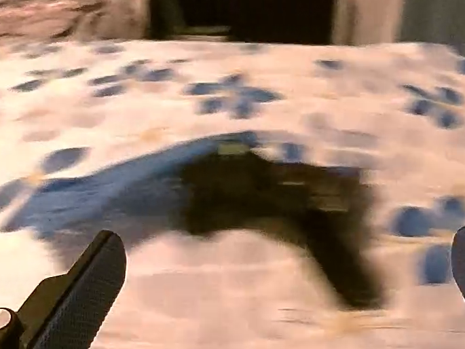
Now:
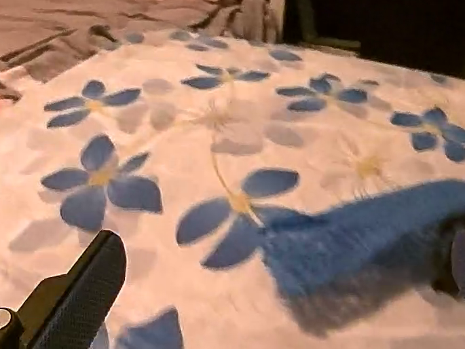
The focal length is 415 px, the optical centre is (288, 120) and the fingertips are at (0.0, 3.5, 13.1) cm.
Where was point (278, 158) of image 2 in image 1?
[72, 139]
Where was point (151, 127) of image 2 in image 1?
out of view
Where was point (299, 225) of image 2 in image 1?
[56, 188]
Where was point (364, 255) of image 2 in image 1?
[94, 204]
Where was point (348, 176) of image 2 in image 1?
[130, 145]
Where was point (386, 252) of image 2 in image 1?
[118, 199]
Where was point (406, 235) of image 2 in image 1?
[133, 184]
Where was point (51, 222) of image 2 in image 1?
out of view
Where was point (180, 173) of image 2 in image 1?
out of view
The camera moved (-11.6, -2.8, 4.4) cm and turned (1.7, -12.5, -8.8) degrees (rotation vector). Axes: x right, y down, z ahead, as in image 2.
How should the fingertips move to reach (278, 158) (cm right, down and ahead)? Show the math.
Same point in image 1: (72, 139)
Lens distortion: too large to triangulate
Depth by eye ≈ 34.5 cm
Right of the camera = (x - centre x) × depth / focal length = (278 - 288) × 34.5 / 415 = -0.8 cm
Down from the camera = (y - centre y) × depth / focal length = (158 - 120) × 34.5 / 415 = 3.2 cm
From the fingertips = (right, down, depth) - fingertips = (-0.8, 3.2, 34.5) - (0.0, 3.5, 13.1) = (-0.8, -0.3, 21.4) cm
Would closing now pinch that exact spot? no
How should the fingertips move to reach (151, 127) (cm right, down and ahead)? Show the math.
Same point in image 1: out of view, so can't triangulate
Depth by eye ≈ 36.6 cm
Right of the camera ≈ -12.6 cm
Down from the camera ≈ 0.7 cm
From the fingertips = (right, down, depth) - fingertips = (-12.6, 0.7, 36.6) - (0.0, 3.5, 13.1) = (-12.6, -2.8, 23.5) cm
Would closing now pinch that exact spot? no
